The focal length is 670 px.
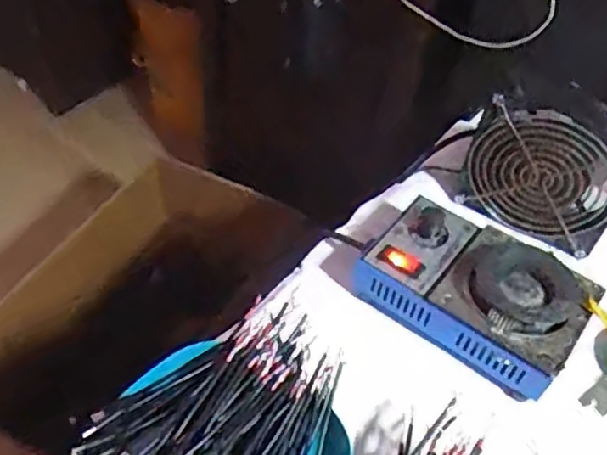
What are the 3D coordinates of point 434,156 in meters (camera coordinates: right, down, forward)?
(0.117, -0.064, 0.611)

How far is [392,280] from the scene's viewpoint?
1.581 feet

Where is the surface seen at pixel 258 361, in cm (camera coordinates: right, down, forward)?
(-2.8, 8.2, 41.1)

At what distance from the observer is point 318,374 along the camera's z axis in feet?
1.381

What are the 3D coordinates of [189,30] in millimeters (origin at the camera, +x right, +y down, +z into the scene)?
(-207, -357, 1216)

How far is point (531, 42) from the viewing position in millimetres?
678

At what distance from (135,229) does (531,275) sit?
0.716 meters

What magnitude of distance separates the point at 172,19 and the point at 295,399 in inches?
36.85

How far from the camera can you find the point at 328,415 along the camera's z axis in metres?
0.412

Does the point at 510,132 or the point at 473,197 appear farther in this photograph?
the point at 473,197

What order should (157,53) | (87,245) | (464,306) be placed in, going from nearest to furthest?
(464,306) < (87,245) < (157,53)

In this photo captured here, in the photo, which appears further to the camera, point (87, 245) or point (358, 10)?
point (87, 245)

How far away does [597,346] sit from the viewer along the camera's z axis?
49.6cm

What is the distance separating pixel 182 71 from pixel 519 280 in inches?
38.10

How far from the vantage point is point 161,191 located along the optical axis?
1.027 metres

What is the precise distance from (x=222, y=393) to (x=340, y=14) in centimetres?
54.7

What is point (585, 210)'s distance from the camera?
0.539 m

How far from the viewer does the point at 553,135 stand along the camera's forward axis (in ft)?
1.696

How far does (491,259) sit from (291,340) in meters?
0.155

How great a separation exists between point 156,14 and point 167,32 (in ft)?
0.183

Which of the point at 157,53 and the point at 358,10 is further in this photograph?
the point at 157,53

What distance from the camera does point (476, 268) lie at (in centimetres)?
47.5

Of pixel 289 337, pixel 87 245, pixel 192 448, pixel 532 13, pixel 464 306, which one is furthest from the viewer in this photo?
pixel 87 245
